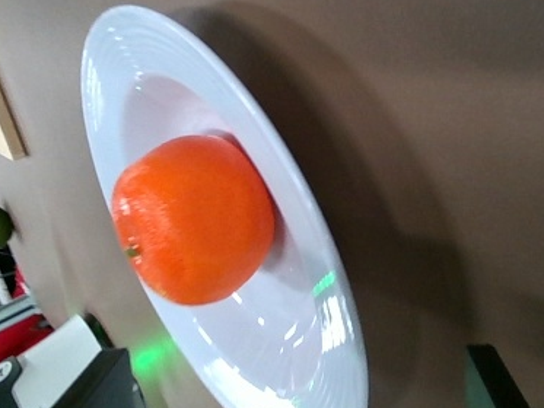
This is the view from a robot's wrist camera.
Prompt: From the camera's point of view, which is nearer: the spot at 324,251 or the spot at 121,297?
Response: the spot at 324,251

Prompt: how much farther is the spot at 184,204 compared to the spot at 457,299
Response: 3.5cm

Prompt: The spot at 336,404 vs the spot at 121,136, which is nearer the lens?
Response: the spot at 336,404

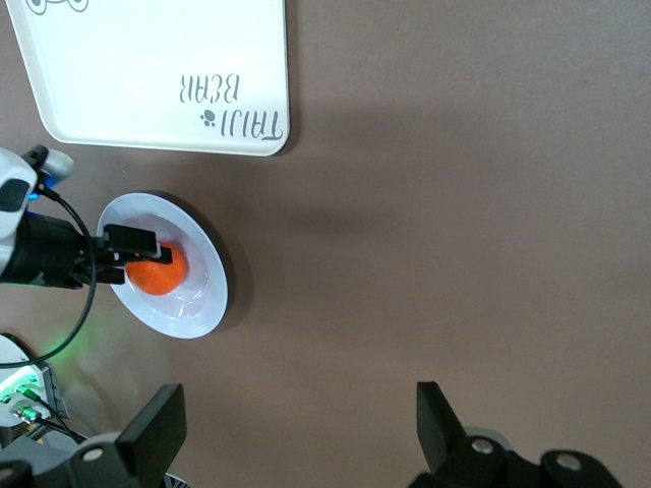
Prompt: From the camera's point of view, which is nearer: the spot at 502,188 or the spot at 116,19?
Response: the spot at 502,188

Prompt: how much farther is the spot at 196,427 compared to the spot at 286,251
Response: 22.0cm

Prompt: The spot at 35,309 vs the spot at 464,222, which is nearer the lens?
Response: the spot at 464,222

